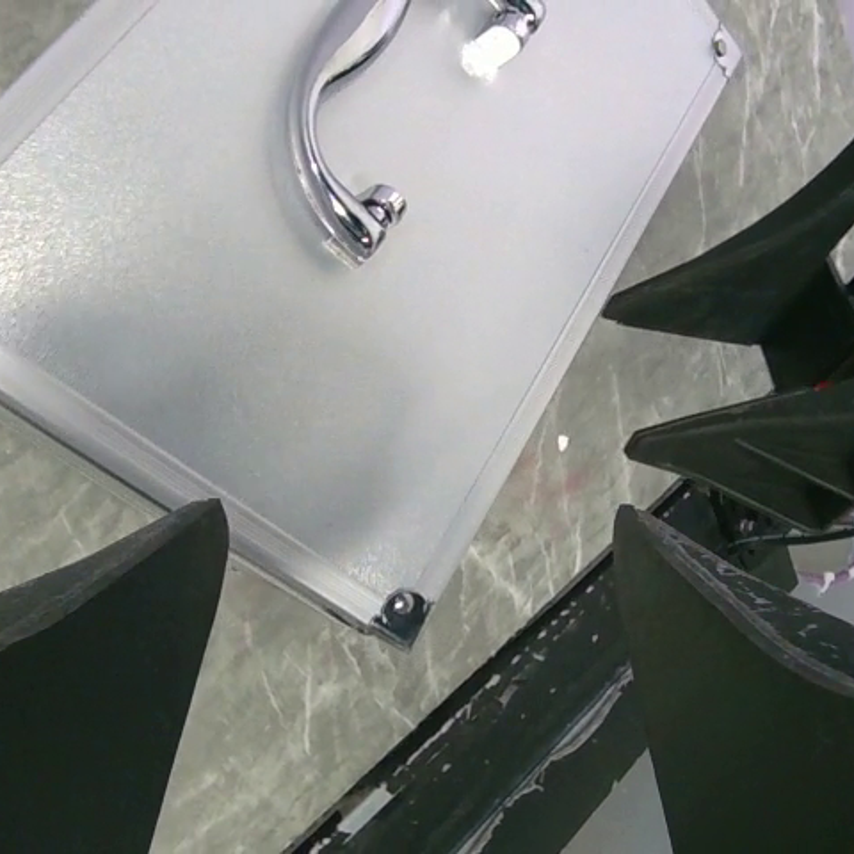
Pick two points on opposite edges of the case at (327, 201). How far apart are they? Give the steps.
Real size ≈ 15.6 cm
Opposite edges: (53, 46), (578, 343)
Size in pixels = √((578 - 53)² + (343 - 46)²) = 603 px
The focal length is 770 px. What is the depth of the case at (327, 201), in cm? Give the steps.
Depth = focal length × real size / size in pixels = 770 × 15.6 / 603 = 19.9 cm
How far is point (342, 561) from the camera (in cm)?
19.8
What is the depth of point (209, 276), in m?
0.180
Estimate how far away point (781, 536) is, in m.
0.539
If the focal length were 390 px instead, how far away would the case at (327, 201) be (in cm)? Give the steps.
Depth = focal length × real size / size in pixels = 390 × 15.6 / 603 = 10.1 cm
